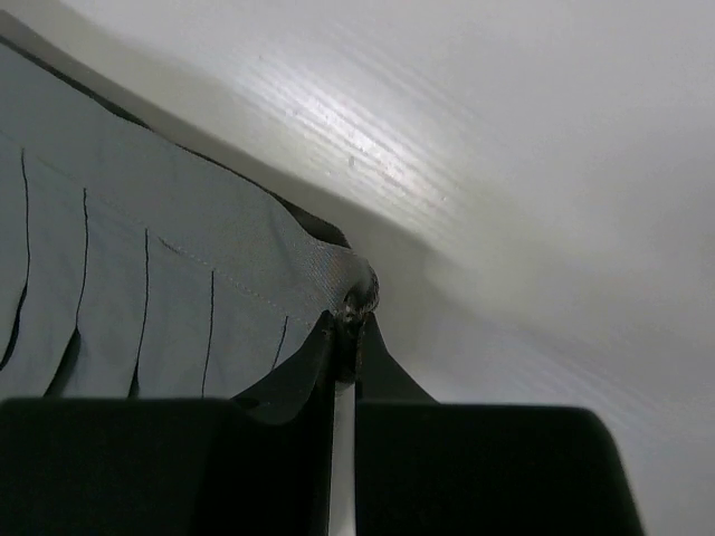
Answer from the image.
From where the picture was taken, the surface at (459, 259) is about 0.184 m away.
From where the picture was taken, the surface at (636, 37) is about 0.153 m away.
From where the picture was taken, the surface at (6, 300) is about 0.243 m away.
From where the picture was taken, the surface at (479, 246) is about 0.181 m away.
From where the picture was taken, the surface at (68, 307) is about 0.233 m away.
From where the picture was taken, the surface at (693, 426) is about 0.166 m away.
